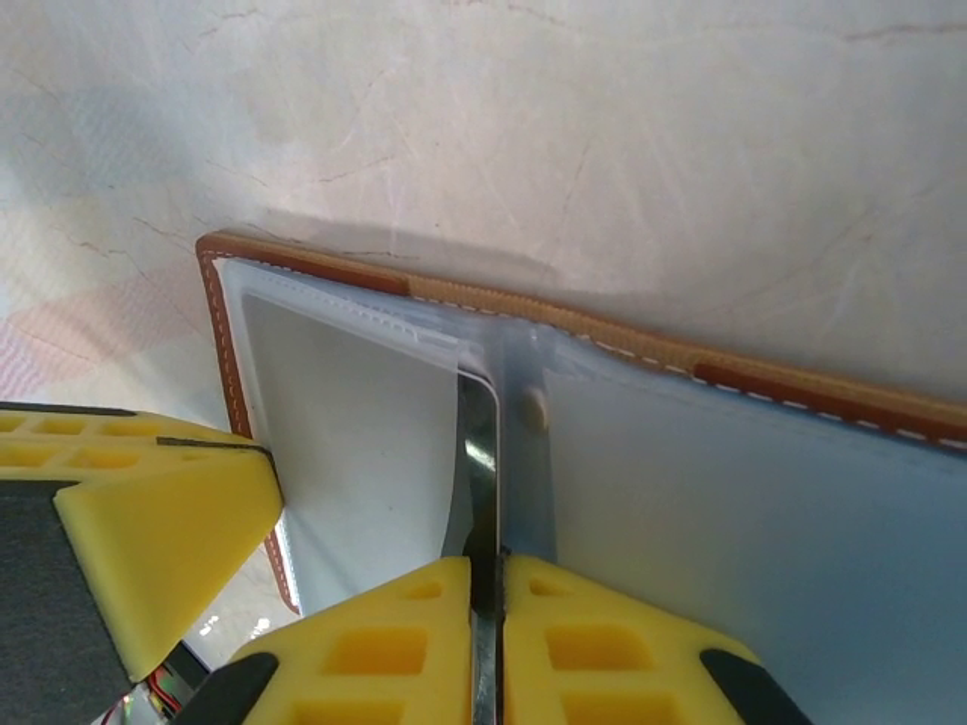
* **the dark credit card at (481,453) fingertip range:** 23 millimeters.
